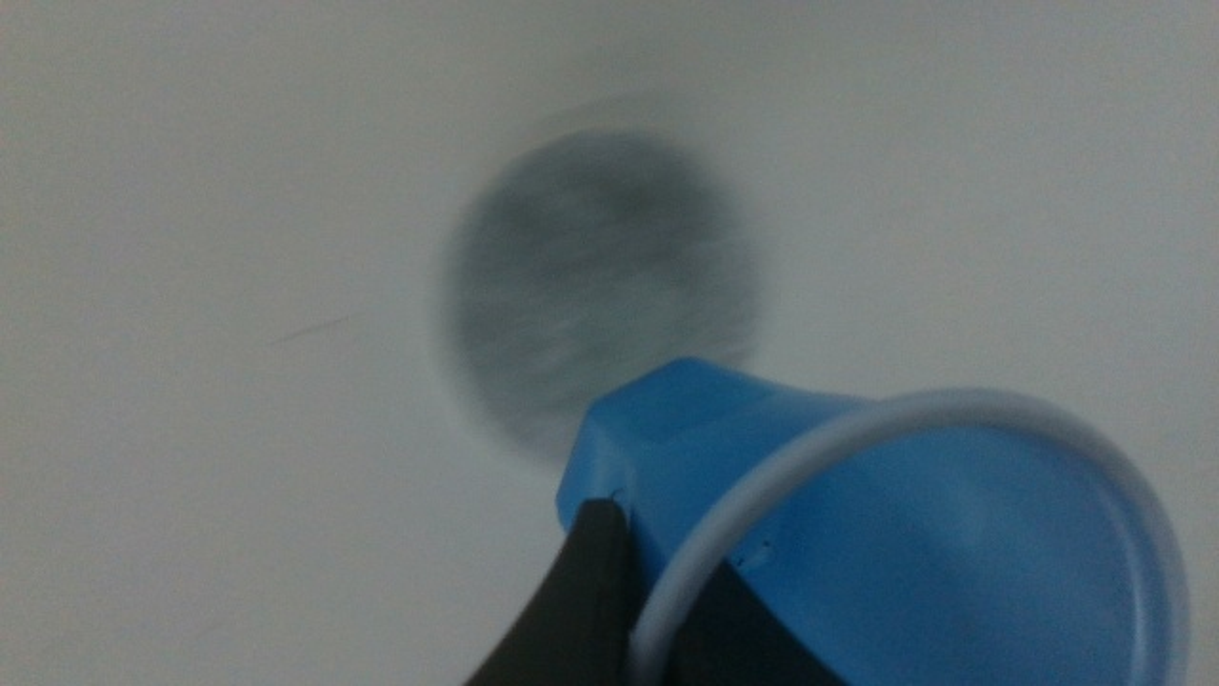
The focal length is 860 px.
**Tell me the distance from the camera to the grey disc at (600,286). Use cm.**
The grey disc at (600,286) lies at roughly 22 centimetres from the camera.

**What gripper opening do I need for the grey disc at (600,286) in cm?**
From the image, the width of the grey disc at (600,286) is estimated at 9 centimetres.

